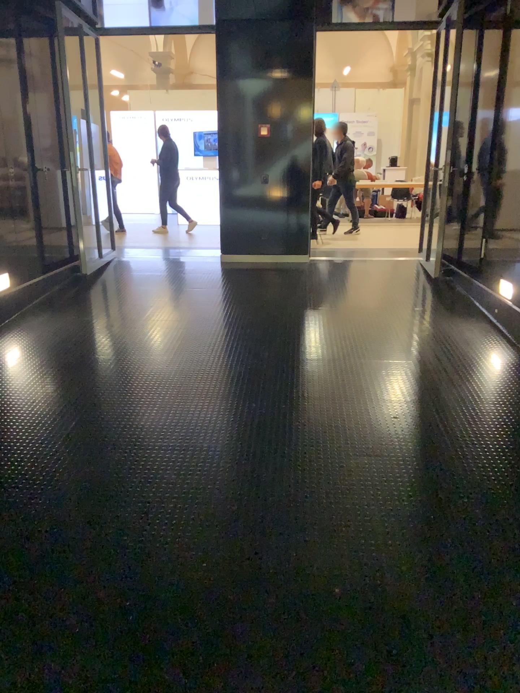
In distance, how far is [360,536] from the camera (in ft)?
7.43

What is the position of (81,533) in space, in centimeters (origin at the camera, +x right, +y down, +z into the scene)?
(-71, 75, 229)

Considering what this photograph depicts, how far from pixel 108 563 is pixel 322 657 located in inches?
33.6

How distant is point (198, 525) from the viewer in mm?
2330

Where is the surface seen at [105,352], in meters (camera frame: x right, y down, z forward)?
(-1.11, 0.05, 4.13)

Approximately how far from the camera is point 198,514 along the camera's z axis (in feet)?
7.86

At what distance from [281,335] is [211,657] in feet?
9.32

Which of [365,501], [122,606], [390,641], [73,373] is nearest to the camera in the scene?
[390,641]

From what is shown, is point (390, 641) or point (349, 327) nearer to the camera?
point (390, 641)

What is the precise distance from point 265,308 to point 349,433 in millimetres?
2159

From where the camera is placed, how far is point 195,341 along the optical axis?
14.2 ft

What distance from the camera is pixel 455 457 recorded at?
2.79 meters

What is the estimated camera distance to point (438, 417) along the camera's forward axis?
10.4 feet

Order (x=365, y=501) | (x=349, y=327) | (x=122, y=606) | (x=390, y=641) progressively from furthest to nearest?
(x=349, y=327)
(x=365, y=501)
(x=122, y=606)
(x=390, y=641)

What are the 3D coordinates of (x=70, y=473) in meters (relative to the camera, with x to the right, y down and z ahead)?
(-0.88, 0.60, 2.67)

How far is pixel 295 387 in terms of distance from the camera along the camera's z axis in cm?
355

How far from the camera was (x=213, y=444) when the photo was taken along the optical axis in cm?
293

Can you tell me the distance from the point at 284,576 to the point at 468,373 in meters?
2.16

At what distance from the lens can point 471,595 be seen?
1959mm

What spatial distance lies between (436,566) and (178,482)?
1150 mm

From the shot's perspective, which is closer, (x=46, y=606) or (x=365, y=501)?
(x=46, y=606)

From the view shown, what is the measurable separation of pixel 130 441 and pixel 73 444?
0.93ft

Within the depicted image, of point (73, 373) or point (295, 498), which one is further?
point (73, 373)
